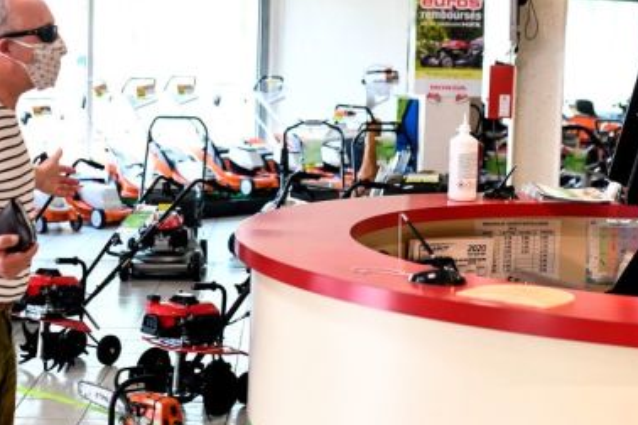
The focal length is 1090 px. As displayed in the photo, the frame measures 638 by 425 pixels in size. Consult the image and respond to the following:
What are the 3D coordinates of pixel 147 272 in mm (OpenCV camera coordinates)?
(-1320, 461, 8416)

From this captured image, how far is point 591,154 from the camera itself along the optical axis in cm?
1313

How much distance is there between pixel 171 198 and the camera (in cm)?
860

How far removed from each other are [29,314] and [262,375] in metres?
3.07

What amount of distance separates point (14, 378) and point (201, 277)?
17.5ft

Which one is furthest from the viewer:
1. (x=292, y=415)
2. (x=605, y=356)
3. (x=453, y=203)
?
(x=453, y=203)

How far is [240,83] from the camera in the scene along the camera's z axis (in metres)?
14.3

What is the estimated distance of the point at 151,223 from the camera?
6.76 meters

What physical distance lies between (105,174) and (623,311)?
10.3m

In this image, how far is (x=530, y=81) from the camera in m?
6.82

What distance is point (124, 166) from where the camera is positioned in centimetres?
1169

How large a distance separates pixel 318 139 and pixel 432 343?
35.4 feet

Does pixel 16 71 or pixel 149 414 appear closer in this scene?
pixel 16 71

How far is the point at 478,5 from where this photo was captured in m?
9.04

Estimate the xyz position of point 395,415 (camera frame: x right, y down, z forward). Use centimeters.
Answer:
(17, 46, 248)

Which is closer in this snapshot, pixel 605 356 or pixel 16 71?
pixel 605 356

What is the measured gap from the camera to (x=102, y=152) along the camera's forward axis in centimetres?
1249

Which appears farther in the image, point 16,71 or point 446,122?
point 446,122

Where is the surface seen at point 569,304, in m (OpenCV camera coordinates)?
(0.52, 0.19, 2.30)

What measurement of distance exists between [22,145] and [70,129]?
10.0m

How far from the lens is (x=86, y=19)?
1251 cm

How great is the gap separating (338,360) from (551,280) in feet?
6.30

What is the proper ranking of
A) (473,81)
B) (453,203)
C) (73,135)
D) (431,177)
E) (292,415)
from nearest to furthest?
(292,415) → (453,203) → (431,177) → (473,81) → (73,135)
